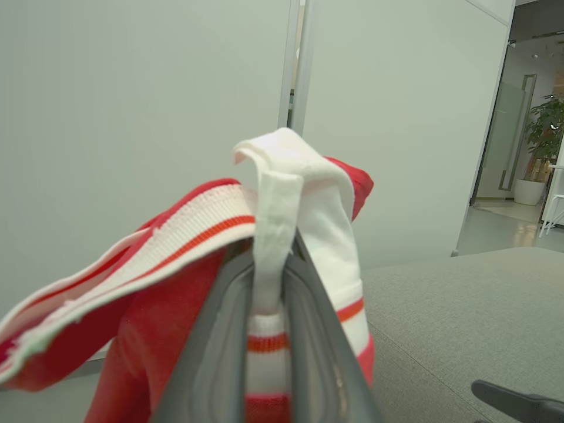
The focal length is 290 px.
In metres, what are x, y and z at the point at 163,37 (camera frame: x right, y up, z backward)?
(-0.273, 0.401, -0.646)

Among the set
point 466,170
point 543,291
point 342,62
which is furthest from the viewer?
point 466,170

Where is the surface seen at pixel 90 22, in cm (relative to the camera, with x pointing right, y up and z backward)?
(-40.2, 40.0, -57.1)

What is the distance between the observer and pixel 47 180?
59.8 cm

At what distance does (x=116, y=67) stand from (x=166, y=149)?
0.675ft

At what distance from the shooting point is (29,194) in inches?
23.03

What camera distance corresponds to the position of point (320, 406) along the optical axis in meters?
0.054

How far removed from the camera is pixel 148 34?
631 millimetres

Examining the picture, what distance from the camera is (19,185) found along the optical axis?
573 mm

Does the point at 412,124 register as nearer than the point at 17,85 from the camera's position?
No

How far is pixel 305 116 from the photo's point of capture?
880 millimetres

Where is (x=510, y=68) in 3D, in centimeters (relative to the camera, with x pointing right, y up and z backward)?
(296.6, 185.7, -388.3)

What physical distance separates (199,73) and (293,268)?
0.749 meters

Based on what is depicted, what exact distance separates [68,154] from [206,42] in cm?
42.0

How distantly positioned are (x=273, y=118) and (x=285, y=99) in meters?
0.064

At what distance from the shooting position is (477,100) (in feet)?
4.093

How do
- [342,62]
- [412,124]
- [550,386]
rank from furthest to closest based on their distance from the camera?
[412,124], [342,62], [550,386]

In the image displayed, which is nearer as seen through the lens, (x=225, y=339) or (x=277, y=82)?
(x=225, y=339)

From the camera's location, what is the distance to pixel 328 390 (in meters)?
0.056

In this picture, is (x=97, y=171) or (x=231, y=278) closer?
(x=231, y=278)

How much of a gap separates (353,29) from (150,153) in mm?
701

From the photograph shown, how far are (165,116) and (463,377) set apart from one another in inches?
30.96

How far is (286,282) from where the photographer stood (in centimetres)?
8.0
